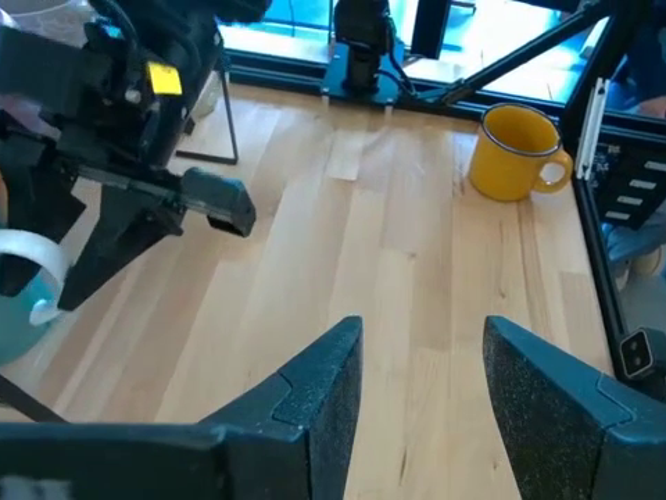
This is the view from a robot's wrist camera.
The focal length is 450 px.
(1) pixel (x=212, y=197) further than 10 centimetres from cam
Solution: yes
(2) Camera-to-pixel (x=100, y=375) range? Report lengths in cm. Round it. Answer in a sentence.
Solution: I'd say 47 centimetres.
(3) Compute the depth of pixel (x=47, y=95) in camera coordinates. Report lengths in cm. Round it. Tell me briefly.
Solution: 24 centimetres or so.
(4) How far is pixel (x=100, y=375) to pixel (x=212, y=197)? Report lengths in cm. Round it. Tell me briefly.
Solution: About 30 centimetres, straight-line.
(5) Which one's nearer, pixel (x=501, y=72) or pixel (x=426, y=318)? Tell me briefly.
Solution: Pixel (x=426, y=318).
(6) Guess how far pixel (x=160, y=295) is from the lens. Report lengths in cm. Round it. Tell me briefly.
Solution: About 53 centimetres.
